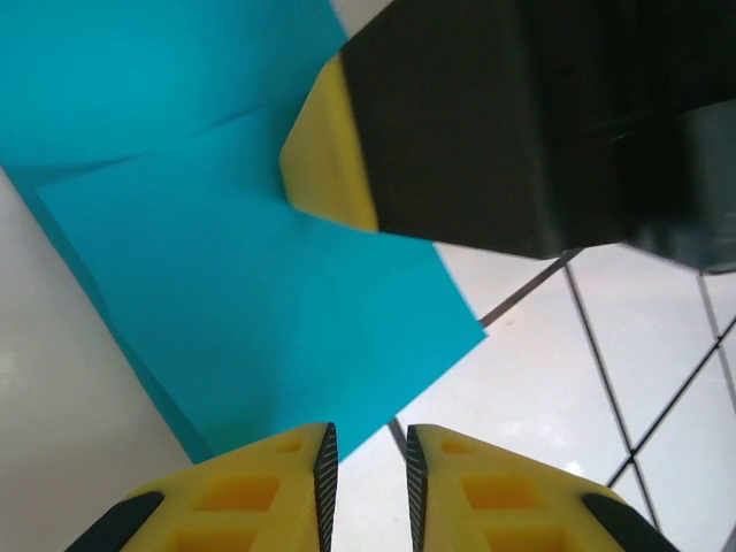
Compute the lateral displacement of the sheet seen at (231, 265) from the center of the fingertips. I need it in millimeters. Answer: left 36 mm
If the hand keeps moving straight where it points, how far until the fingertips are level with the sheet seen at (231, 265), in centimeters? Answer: about 3.8 cm
